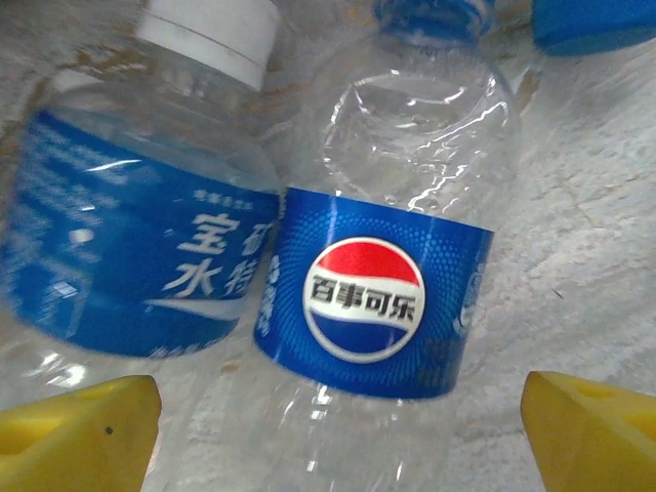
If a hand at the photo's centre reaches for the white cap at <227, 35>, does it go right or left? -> Left.
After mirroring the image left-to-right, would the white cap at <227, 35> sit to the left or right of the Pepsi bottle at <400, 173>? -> Right.
